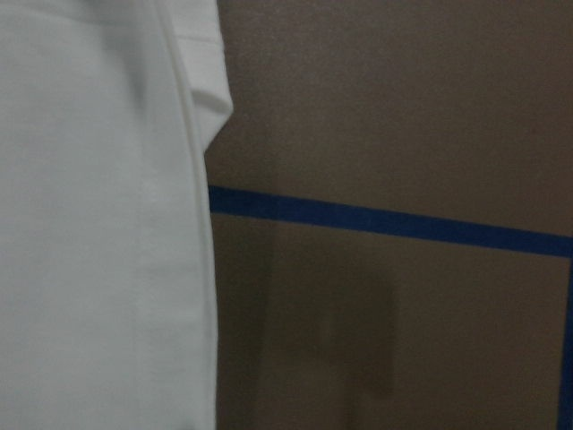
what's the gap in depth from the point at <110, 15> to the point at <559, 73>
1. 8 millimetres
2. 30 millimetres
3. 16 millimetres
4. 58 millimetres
4
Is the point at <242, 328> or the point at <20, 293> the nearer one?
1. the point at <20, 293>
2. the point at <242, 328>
1
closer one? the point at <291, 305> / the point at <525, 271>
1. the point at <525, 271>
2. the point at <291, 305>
2
